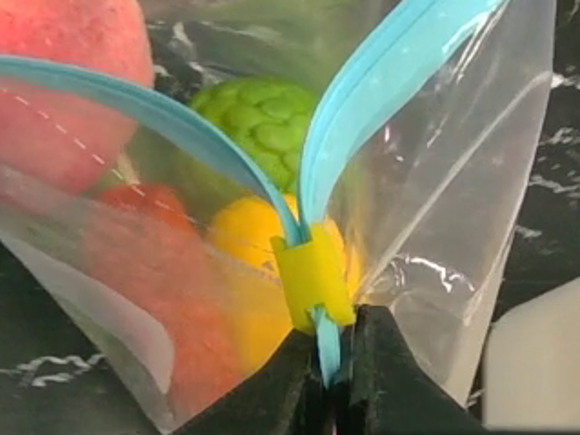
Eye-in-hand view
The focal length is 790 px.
Ranking pixel (393, 412) and pixel (515, 414) by depth, the farther comes out as pixel (515, 414).
Between pixel (97, 50) and pixel (284, 359), the object deeper in the scene is pixel (97, 50).
The distance between the camera and pixel (308, 357) comes out to 0.113 metres.
Pixel (308, 357) and pixel (284, 359) sit about 0.004 metres from each other.
The camera is separated from pixel (540, 171) by 0.445 metres.
